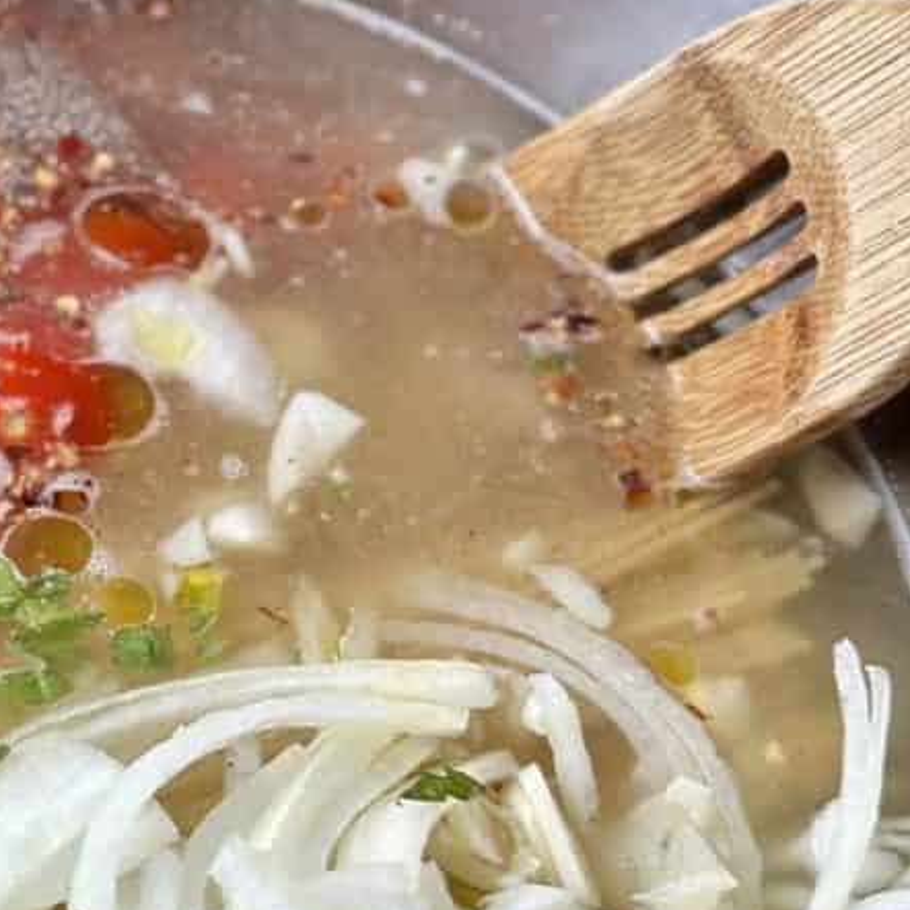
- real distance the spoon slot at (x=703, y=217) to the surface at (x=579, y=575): 2.0 inches
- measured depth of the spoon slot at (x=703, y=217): 19.3 inches
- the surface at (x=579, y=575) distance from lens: 18.7 inches
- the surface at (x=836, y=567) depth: 19.0 inches
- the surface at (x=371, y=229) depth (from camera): 19.9 inches
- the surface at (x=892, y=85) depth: 17.9 inches
